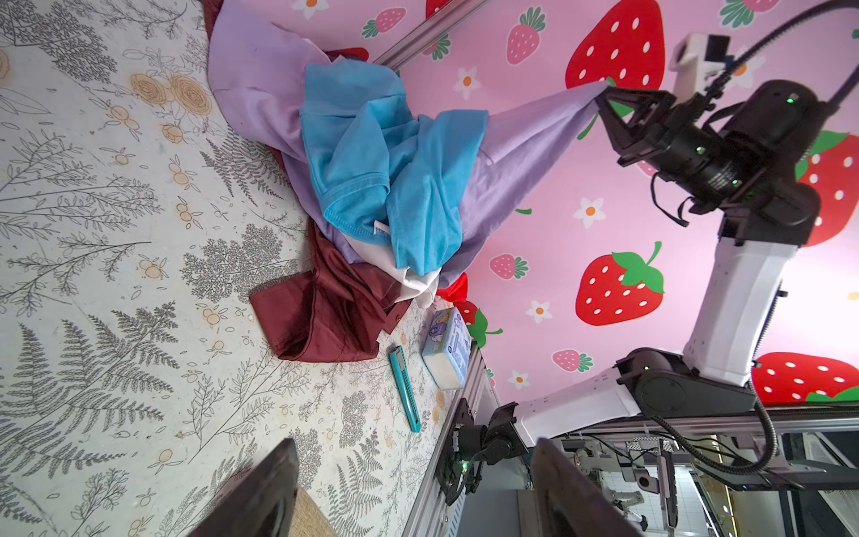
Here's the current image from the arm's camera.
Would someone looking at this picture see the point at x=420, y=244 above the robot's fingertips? Yes.
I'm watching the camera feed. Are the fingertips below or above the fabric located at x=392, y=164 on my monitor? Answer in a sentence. The fingertips appear below the fabric located at x=392, y=164 in the 2D image.
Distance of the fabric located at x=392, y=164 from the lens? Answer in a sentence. In this image, the depth of the fabric located at x=392, y=164 is roughly 0.355 m.
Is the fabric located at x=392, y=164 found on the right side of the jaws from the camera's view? no
